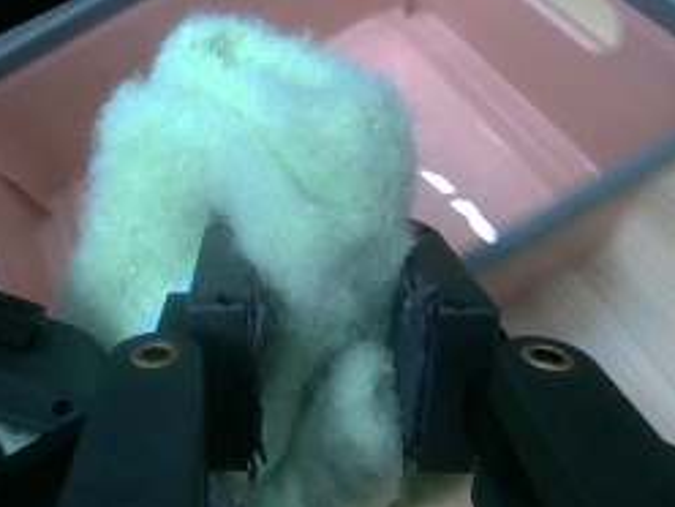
Question: Measure the straight-line distance from the point at (344, 47) to the point at (466, 230). [centimeters] Leave out the unit.
Answer: 12.9

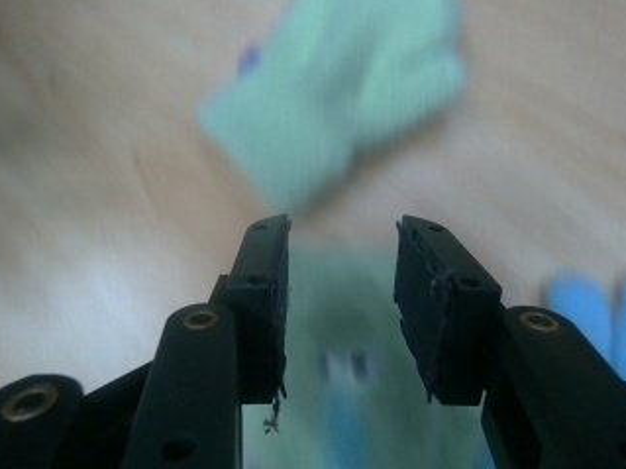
Question: Measure the straight-line distance from the point at (566, 258) to the point at (191, 177). [centimeters] Leave out the unit.
Answer: 14.1

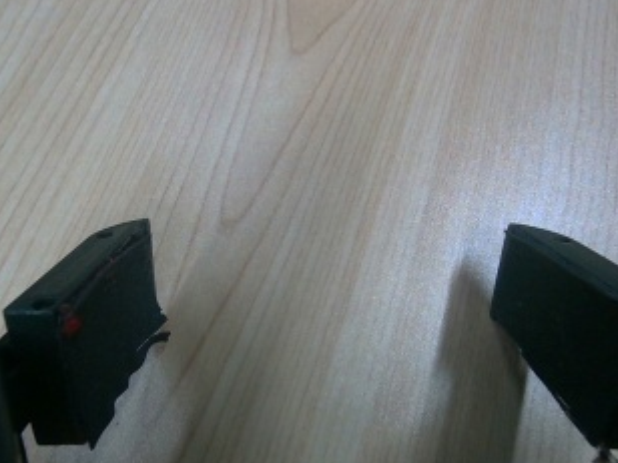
Question: Measure the straight-line distance from the point at (582, 411) to the point at (97, 211). [centimeters] Leave out the unit.
Answer: 11.4

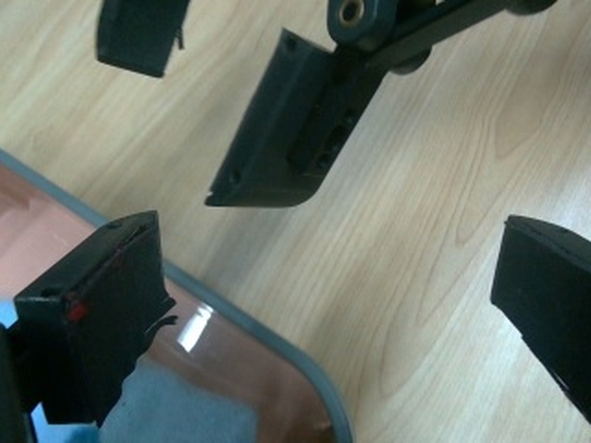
Question: Measure the straight-line distance from the point at (191, 318) to the point at (473, 17). [centimeters] Leave out the unit.
Answer: 19.5

